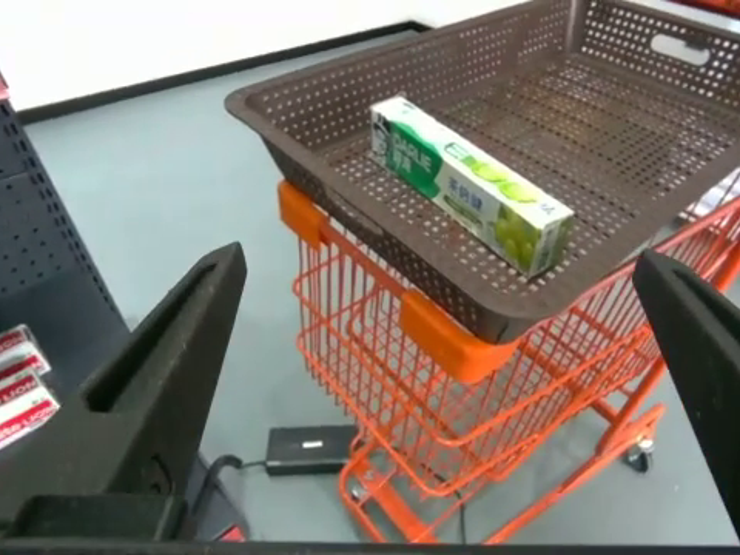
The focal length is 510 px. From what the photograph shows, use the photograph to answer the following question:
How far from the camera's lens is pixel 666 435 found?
1065mm

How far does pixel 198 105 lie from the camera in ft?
7.080

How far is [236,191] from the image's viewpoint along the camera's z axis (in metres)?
1.817

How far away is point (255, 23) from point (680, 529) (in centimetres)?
251.8

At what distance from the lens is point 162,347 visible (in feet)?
0.297

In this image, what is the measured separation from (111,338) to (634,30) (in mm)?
829

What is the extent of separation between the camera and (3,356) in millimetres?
646

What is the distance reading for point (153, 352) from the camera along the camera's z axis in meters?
0.090

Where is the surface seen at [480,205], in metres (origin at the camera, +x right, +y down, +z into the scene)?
(0.092, -0.059, 0.415)

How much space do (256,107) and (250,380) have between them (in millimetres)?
914

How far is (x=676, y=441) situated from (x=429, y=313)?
0.979 m

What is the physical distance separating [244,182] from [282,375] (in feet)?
2.788

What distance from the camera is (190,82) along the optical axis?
7.758ft

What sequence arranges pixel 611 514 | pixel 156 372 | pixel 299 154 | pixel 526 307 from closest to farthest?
pixel 156 372, pixel 526 307, pixel 299 154, pixel 611 514

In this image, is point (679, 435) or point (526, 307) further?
point (679, 435)

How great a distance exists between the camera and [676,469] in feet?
3.340

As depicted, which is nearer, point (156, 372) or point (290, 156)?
point (156, 372)

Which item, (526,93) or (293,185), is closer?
(293,185)

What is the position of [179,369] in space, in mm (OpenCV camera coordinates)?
(-32, 16, 88)

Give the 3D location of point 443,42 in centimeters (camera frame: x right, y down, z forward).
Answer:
(8.6, -27.6, 58.7)

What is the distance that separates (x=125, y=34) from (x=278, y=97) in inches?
82.17

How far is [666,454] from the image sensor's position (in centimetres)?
103.8

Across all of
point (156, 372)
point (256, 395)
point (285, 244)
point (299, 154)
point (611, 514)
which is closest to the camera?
point (156, 372)
